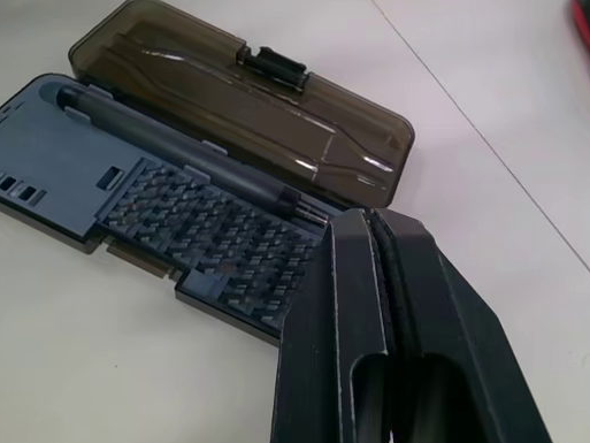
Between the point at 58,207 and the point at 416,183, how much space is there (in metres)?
0.210

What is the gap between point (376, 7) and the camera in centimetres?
38.9

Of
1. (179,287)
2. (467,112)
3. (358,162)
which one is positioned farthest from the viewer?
(467,112)

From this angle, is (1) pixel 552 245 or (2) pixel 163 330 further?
(1) pixel 552 245

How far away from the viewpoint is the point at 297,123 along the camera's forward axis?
26.8 cm

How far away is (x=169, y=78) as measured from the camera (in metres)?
0.260

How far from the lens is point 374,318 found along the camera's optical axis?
6.3 centimetres

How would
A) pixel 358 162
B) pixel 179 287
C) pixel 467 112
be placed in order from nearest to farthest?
pixel 179 287 → pixel 358 162 → pixel 467 112

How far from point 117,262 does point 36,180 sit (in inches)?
2.20

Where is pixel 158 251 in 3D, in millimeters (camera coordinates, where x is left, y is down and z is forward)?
(64, 14, 215)

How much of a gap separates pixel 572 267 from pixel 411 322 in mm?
285

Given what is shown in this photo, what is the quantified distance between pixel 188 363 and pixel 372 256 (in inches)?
6.23

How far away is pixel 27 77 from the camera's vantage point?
267 millimetres

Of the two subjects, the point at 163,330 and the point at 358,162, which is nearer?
the point at 163,330

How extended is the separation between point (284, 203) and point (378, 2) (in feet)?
0.847

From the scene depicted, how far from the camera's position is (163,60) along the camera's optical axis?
265mm

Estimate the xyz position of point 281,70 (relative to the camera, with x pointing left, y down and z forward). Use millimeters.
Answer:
(8, -92, 274)

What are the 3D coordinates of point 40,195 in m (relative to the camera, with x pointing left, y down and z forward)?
(0.120, -0.013, 0.216)

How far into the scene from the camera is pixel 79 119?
0.238m

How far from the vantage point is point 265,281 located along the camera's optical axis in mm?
217

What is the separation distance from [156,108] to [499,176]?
0.771ft

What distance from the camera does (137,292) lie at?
0.714ft
